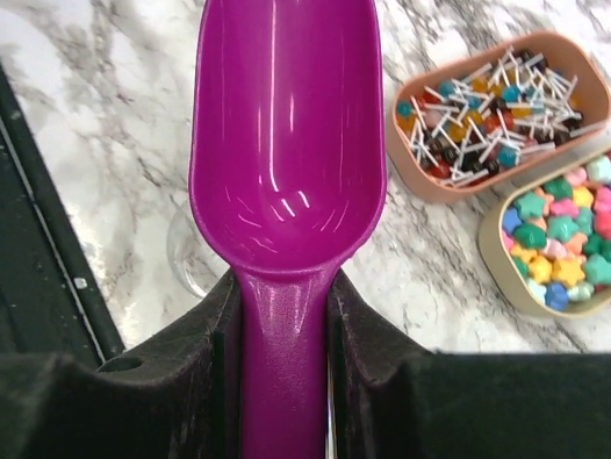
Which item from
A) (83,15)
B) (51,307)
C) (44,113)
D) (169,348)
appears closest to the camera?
(169,348)

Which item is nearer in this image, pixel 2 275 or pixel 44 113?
pixel 2 275

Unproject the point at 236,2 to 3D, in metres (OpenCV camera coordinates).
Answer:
(-0.024, -0.078, 0.154)

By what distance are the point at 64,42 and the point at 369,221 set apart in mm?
374

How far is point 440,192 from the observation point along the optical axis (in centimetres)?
34.4

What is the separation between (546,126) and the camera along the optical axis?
0.378m

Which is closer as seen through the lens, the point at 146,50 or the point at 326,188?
the point at 326,188

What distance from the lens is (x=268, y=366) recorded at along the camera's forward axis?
117 mm

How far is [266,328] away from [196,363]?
0.044 m

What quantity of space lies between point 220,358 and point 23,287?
312 mm

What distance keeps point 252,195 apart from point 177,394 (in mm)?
96

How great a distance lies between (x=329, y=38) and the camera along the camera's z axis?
0.157 meters

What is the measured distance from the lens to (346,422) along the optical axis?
76 millimetres

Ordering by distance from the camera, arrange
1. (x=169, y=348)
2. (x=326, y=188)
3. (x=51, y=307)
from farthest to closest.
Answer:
1. (x=51, y=307)
2. (x=326, y=188)
3. (x=169, y=348)

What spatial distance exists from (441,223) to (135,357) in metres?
0.329

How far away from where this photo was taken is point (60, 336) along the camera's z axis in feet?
1.078

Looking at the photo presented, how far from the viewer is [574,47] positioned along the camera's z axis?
1.243 ft

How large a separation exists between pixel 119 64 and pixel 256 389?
35.3 cm

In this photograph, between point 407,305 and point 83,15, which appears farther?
point 83,15

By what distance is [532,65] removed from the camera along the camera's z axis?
39.2cm

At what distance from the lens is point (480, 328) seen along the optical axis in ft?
1.175

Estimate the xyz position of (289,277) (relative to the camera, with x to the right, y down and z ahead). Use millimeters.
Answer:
(-4, 12, 118)

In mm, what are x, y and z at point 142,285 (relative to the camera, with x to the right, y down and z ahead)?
(-122, 41, 342)
